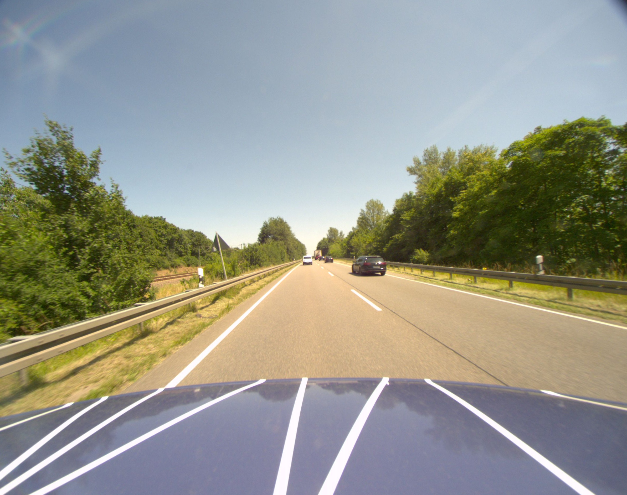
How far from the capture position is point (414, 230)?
32.3m

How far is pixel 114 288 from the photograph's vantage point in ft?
21.3

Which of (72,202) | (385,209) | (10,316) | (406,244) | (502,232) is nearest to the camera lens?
(10,316)

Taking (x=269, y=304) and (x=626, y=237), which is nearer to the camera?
(x=269, y=304)

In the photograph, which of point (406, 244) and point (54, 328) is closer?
point (54, 328)

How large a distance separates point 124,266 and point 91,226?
1.48 meters

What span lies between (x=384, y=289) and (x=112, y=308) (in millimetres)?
10134

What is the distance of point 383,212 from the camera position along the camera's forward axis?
7849 cm

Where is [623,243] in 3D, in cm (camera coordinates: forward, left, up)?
(1286, -1586, 16)

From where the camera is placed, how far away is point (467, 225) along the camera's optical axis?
21281 millimetres

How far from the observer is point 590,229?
43.8ft

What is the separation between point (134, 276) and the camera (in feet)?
23.3

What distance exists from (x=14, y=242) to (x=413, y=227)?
1286 inches

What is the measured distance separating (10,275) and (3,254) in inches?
64.8

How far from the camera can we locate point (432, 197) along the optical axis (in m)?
27.6

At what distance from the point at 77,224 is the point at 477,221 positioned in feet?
77.9

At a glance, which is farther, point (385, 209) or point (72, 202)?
point (385, 209)

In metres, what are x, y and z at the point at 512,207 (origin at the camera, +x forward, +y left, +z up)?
(19.94, -15.87, 3.19)

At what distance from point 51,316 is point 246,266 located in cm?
2494

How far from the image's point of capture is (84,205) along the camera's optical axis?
24.2 feet

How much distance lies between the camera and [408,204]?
1404 inches

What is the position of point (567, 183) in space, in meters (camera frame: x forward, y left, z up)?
(12.26, -12.33, 3.06)

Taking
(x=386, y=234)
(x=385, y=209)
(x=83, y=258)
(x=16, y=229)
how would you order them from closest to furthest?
(x=16, y=229)
(x=83, y=258)
(x=386, y=234)
(x=385, y=209)
